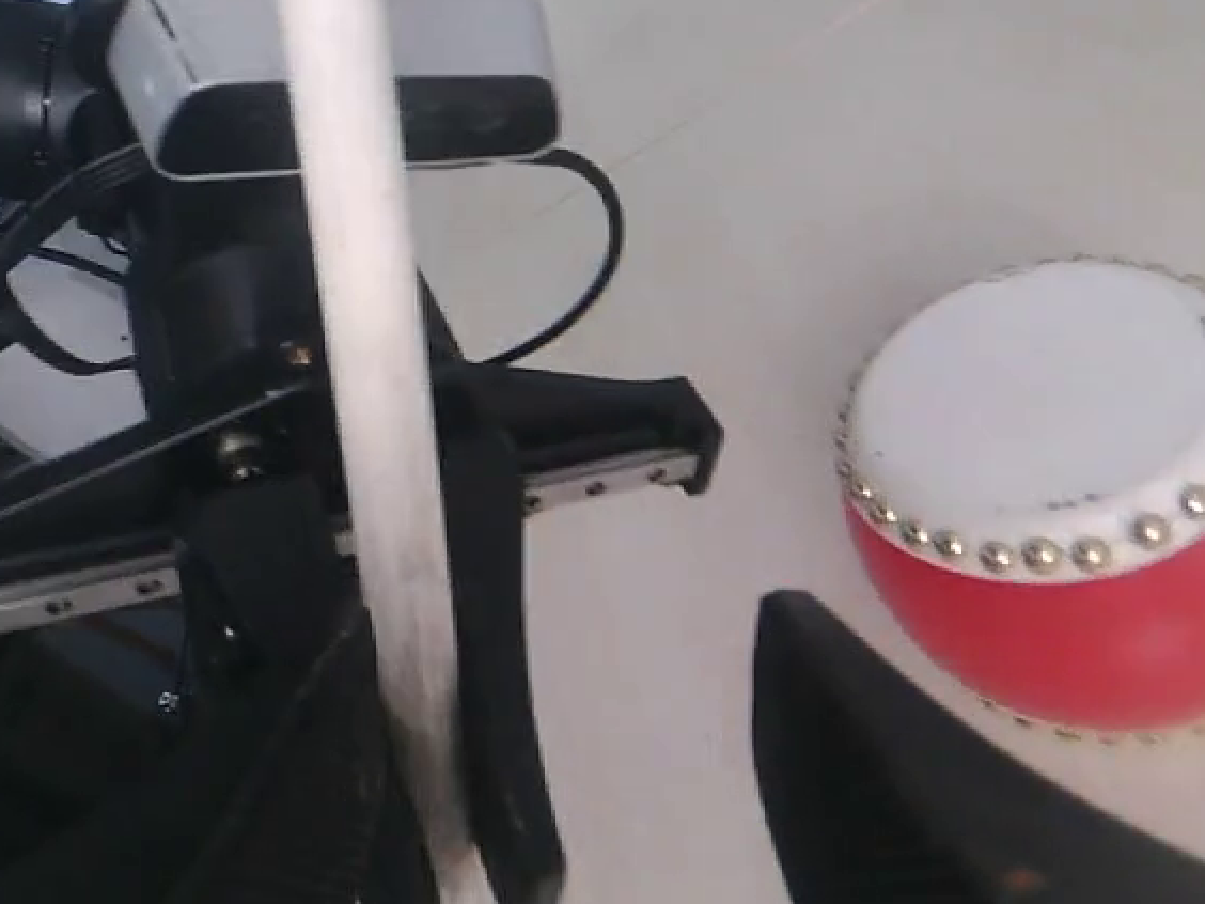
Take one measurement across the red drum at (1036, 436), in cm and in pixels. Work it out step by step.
True span ≈ 13.7 cm
Endpoints: (1036, 268), (1036, 717)
Apparent span = 717 - 268 = 449 px
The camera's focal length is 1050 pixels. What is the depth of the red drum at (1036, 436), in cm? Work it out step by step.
Distance from the camera = focal length × true span / apparent span = 1050 × 13.7 / 449 = 32.0 cm
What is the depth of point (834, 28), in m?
0.758
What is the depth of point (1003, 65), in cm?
62.0
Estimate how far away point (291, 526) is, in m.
0.171
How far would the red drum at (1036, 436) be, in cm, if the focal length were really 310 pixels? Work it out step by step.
Distance from the camera = focal length × true span / apparent span = 310 × 13.7 / 449 = 9.5 cm
